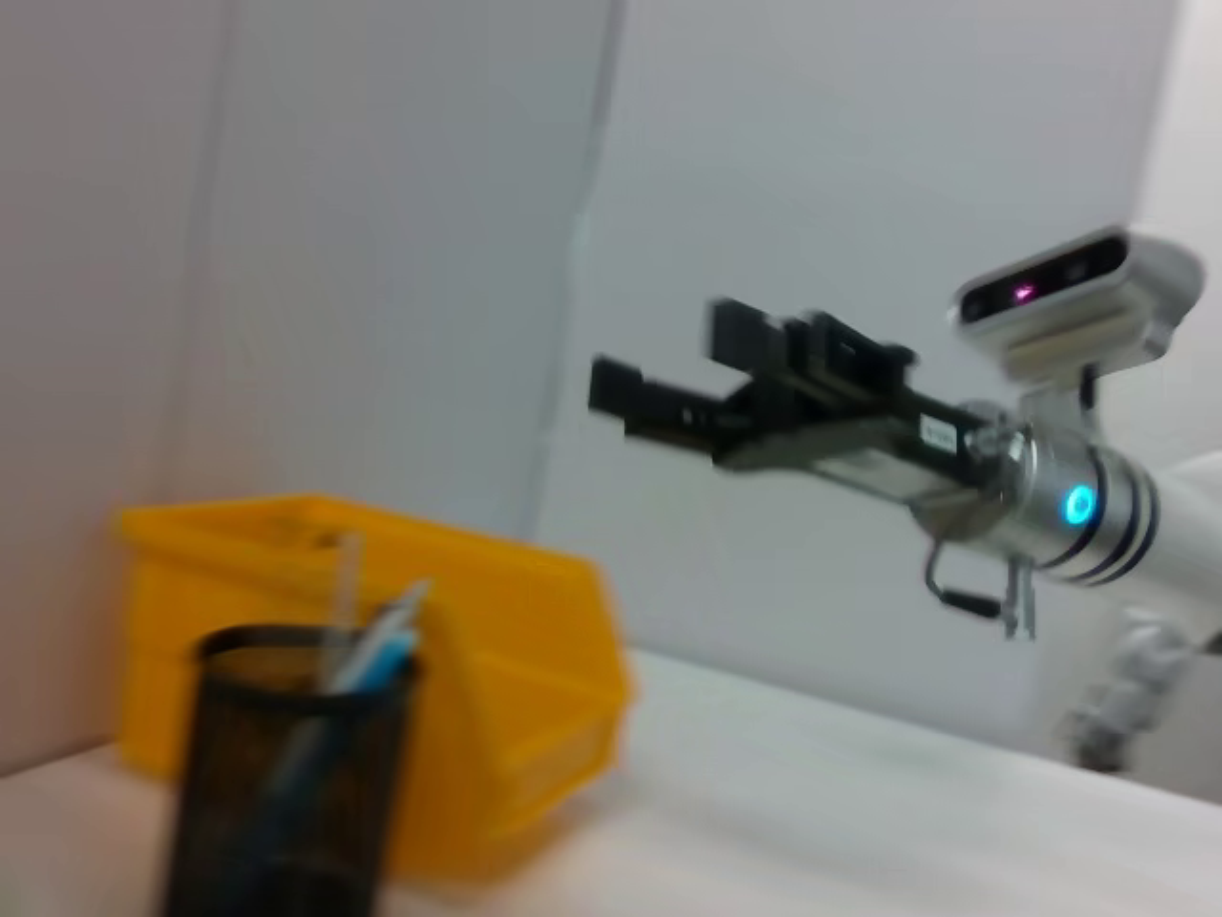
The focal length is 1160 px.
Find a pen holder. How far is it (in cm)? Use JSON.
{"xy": [287, 803], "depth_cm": 39.3}
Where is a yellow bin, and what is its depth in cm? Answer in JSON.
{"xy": [520, 707], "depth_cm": 59.2}
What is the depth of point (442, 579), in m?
0.615
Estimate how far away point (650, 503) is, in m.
0.916
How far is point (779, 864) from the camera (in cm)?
56.1
